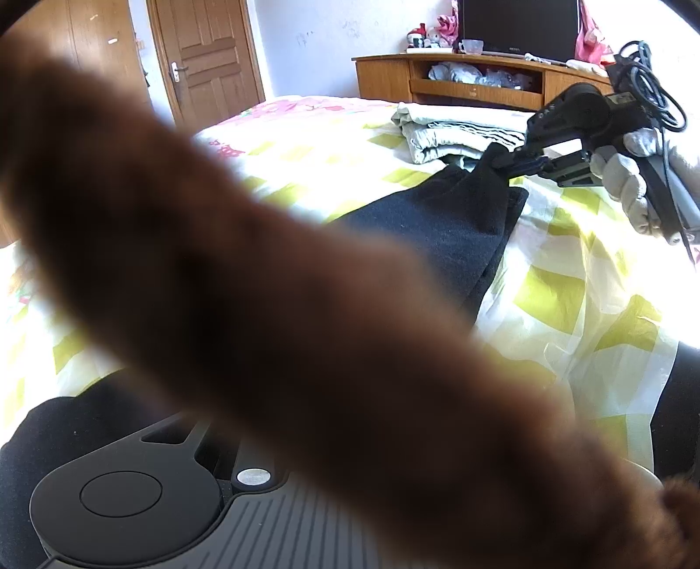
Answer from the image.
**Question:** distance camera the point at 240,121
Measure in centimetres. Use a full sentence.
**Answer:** From where the picture was taken, the point at 240,121 is about 97.4 centimetres away.

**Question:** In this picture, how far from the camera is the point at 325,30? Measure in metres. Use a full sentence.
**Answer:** Looking through the camera, the point at 325,30 is about 1.845 metres away.

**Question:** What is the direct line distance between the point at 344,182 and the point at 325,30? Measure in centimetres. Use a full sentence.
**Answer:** In the real scene, the point at 344,182 and the point at 325,30 are separated by 238.3 centimetres, point to point.

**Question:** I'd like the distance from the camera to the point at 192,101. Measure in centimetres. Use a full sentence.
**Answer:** From where the picture was taken, the point at 192,101 is about 219.5 centimetres away.

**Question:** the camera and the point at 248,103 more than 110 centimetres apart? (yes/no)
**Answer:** Yes

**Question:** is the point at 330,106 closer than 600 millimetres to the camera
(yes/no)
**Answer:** No

